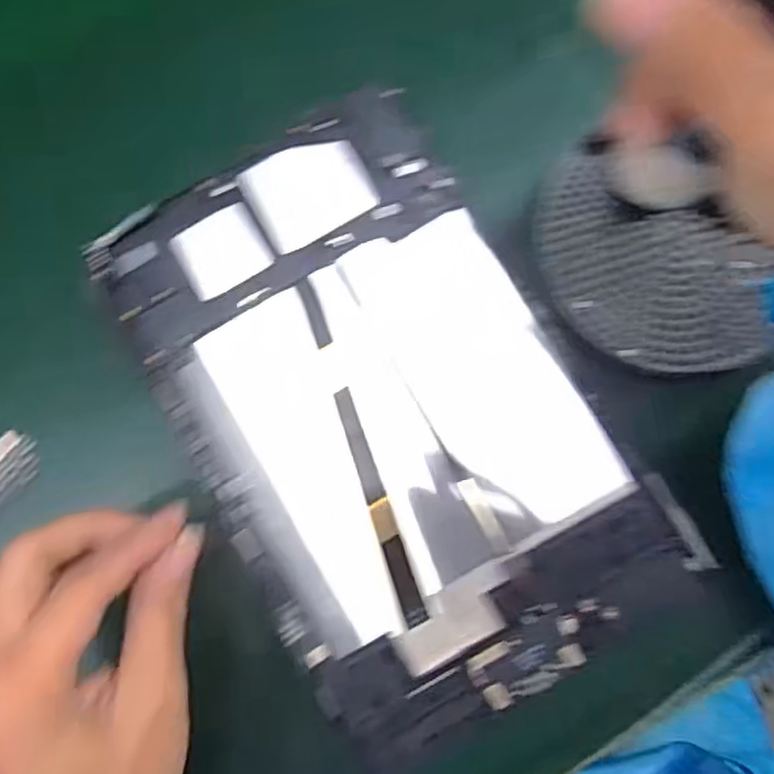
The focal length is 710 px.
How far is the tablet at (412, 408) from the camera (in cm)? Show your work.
Edges: (250, 160), (553, 689)
Actual size ≈ 24.8 cm
Size in the image = sqrt((553 - 250)^2 + (689 - 160)^2) = 610 px
Depth = focal length * actual size / size in the image = 710 * 24.8 / 610 = 28.9 cm
